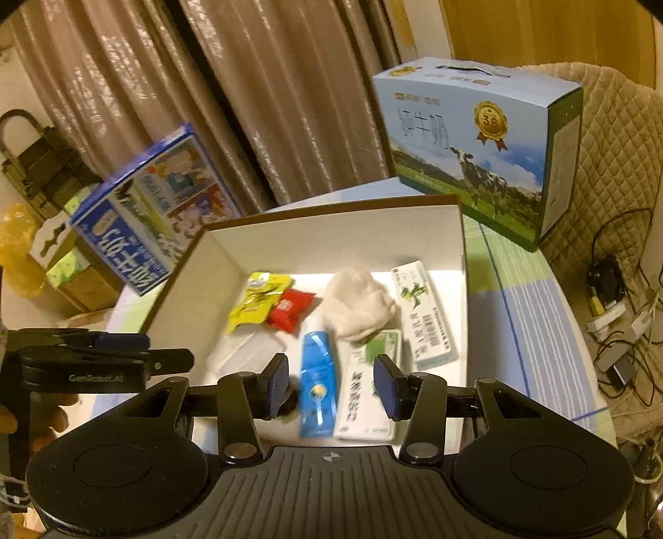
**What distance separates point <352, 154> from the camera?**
1429 mm

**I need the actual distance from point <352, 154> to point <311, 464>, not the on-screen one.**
1543 mm

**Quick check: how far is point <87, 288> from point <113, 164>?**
836 mm

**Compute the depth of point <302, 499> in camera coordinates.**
44 mm

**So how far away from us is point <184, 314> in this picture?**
377 mm

